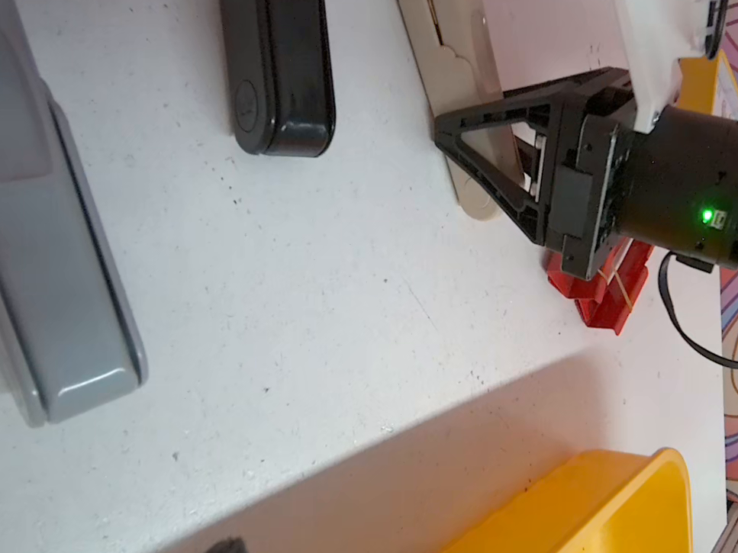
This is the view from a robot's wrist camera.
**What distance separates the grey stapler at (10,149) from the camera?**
5.6 inches.

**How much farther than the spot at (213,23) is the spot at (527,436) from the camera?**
4.5 inches.

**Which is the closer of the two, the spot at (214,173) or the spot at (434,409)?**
The spot at (214,173).

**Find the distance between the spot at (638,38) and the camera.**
7.4 inches.

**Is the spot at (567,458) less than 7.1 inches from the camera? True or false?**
False.

